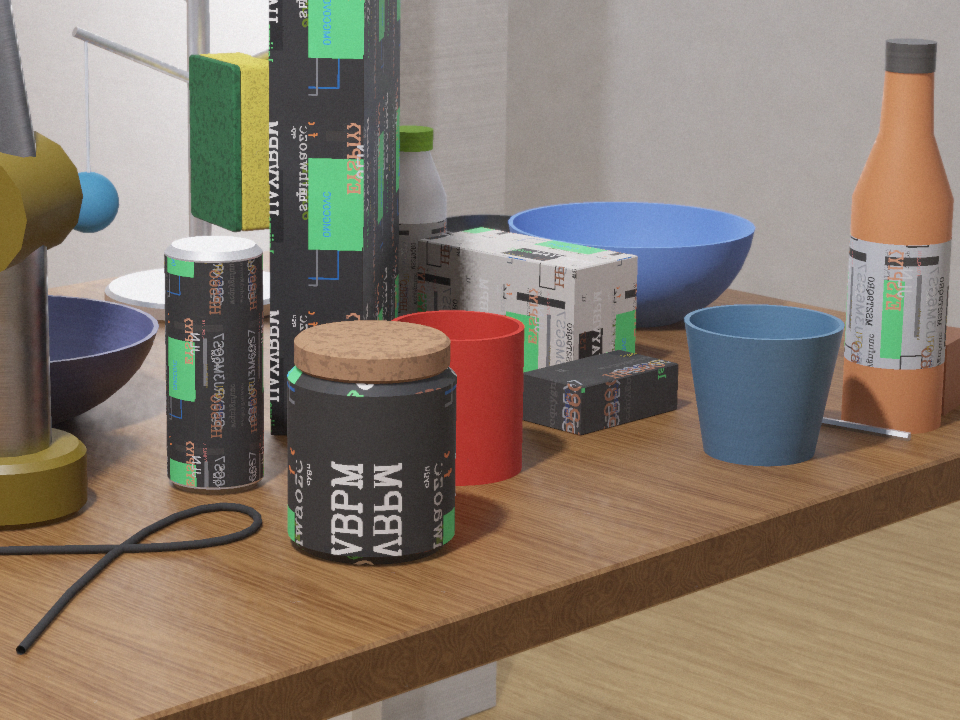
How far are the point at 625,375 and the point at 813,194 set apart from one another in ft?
9.52

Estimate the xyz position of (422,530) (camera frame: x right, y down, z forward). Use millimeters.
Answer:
(-29, 85, 1296)

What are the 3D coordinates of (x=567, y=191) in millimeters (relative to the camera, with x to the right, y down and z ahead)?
(148, -284, 4383)

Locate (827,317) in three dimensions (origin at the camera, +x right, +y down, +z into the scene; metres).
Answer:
(0.202, -0.025, 1.511)

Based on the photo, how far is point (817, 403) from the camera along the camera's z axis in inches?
58.24

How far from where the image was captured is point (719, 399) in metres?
1.48

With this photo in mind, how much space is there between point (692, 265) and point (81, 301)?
41.7 centimetres

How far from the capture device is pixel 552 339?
1643 millimetres

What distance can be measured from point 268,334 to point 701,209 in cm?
34.2

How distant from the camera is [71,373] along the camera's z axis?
1.49 meters

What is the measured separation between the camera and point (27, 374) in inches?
52.93

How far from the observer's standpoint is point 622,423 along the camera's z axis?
1.56 meters

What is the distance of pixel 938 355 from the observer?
5.089ft

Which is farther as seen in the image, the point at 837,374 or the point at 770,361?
the point at 837,374

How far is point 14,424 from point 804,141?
10.380 feet

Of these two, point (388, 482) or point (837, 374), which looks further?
point (837, 374)

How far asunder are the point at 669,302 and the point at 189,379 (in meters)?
0.49

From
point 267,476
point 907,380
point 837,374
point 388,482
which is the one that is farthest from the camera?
point 837,374

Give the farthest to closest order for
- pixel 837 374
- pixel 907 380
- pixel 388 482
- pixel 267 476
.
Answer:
pixel 837 374
pixel 907 380
pixel 267 476
pixel 388 482

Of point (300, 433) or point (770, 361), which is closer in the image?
point (300, 433)

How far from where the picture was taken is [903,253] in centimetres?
152.5

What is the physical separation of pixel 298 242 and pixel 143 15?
4.501ft

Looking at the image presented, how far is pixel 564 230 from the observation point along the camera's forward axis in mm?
1905
